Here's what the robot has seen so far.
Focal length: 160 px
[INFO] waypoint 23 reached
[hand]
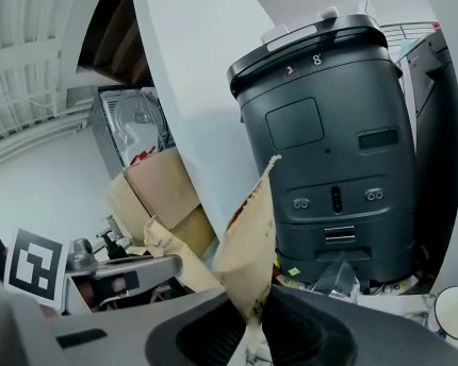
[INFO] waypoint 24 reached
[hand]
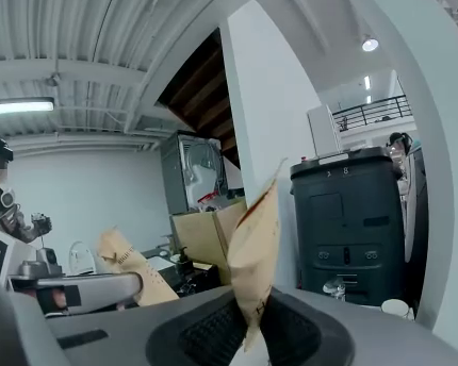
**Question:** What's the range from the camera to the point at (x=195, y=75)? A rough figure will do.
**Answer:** 172 cm

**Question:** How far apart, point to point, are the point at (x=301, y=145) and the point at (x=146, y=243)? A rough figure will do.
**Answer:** 317 cm

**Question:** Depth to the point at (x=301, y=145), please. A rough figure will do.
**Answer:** 149 cm

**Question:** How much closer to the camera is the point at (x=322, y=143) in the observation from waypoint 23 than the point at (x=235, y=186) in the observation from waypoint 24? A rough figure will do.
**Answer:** 261 cm

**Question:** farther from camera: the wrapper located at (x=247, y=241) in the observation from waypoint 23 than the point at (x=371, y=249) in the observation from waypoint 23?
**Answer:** no

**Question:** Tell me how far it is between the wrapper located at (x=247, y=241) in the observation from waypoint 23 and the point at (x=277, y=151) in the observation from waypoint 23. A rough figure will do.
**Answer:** 46 cm

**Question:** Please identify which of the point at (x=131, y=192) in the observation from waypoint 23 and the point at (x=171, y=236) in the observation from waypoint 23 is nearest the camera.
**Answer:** the point at (x=171, y=236) in the observation from waypoint 23

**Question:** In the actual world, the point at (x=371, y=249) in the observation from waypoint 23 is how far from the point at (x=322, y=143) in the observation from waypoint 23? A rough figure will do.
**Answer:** 41 cm

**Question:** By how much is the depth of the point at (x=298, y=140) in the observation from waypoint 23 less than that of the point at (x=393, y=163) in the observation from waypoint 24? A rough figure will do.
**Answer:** 7 cm

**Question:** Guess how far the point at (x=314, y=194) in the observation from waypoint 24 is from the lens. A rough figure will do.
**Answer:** 71 cm

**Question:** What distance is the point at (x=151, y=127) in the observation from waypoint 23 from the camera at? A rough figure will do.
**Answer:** 136 cm

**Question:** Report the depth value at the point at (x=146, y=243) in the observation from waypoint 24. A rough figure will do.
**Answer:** 293 cm

